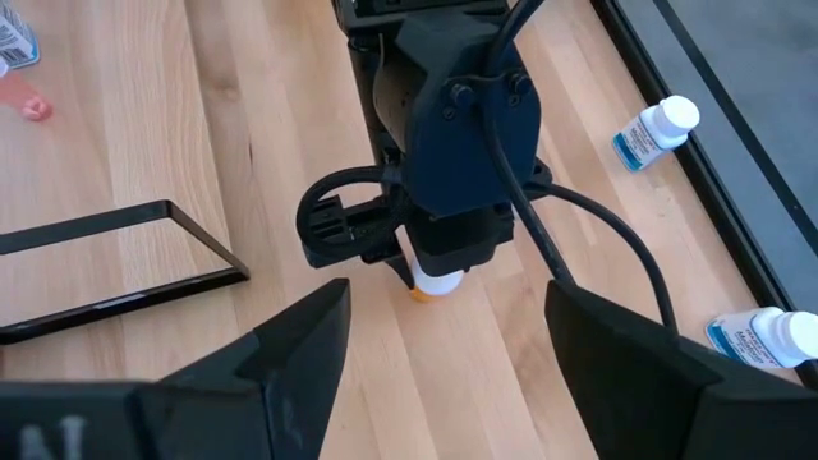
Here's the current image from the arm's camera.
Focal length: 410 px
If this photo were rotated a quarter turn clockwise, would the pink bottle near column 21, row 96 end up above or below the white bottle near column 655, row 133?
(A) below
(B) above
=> B
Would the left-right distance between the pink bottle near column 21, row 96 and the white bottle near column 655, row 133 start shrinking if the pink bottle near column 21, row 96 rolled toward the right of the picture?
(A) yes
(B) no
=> A
